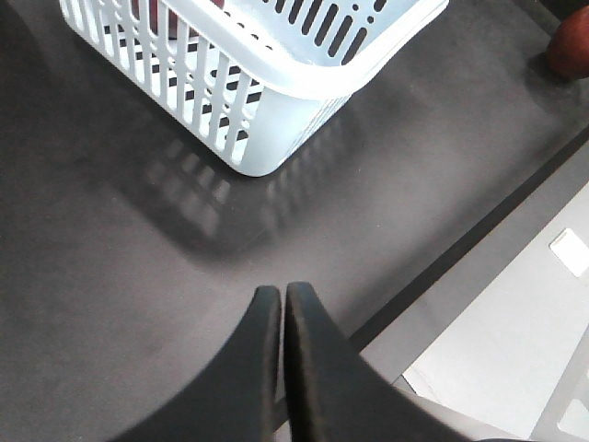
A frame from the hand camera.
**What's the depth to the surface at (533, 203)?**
416 millimeters

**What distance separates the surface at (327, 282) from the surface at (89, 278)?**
163 millimeters

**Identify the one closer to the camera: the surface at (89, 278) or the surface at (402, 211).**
The surface at (89, 278)

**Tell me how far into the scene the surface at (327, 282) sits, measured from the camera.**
337 millimeters

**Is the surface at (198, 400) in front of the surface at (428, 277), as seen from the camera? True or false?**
True

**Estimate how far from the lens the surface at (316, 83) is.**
214 millimeters

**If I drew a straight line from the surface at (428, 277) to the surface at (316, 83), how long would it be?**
205 millimeters

